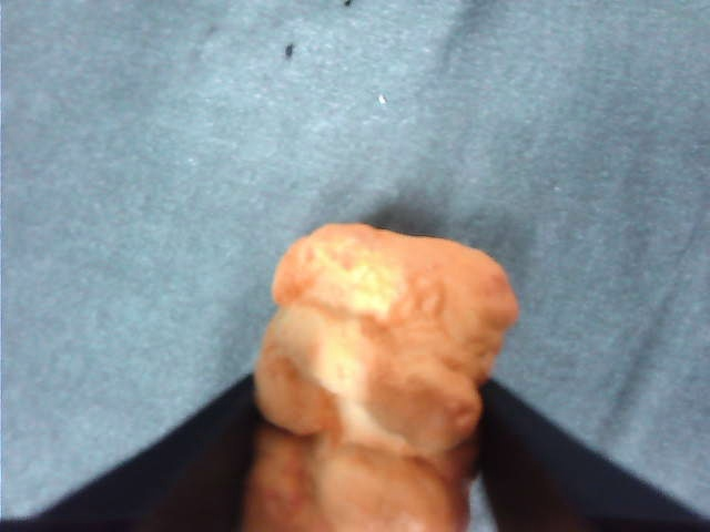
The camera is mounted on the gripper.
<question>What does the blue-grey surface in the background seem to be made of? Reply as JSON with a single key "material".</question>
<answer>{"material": "fabric"}</answer>
<question>How far is the point at x=601, y=497 from me, looking through this camera? Tell me briefly.</question>
<answer>The point at x=601, y=497 sits 7.0 centimetres from the camera.</answer>
<question>Need to know the nearer one: the point at x=460, y=106 or the spot at x=383, y=334. Use a full sentence.</question>
<answer>Between the point at x=460, y=106 and the spot at x=383, y=334, the one more in the foreground is the spot at x=383, y=334.</answer>
<question>What's the camera depth reading for the point at x=572, y=491? Use a full sentence.</question>
<answer>Seen from the camera, the point at x=572, y=491 lies at a depth of 7.2 centimetres.</answer>
<question>I want to know how far the point at x=29, y=123 is from the camera. Use a full sentence.</question>
<answer>The point at x=29, y=123 lies at roughly 15.1 centimetres from the camera.</answer>
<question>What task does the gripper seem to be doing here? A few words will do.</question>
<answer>Grasping a lumpy orange object</answer>
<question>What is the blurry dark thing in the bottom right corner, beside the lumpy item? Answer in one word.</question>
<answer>Gripper</answer>
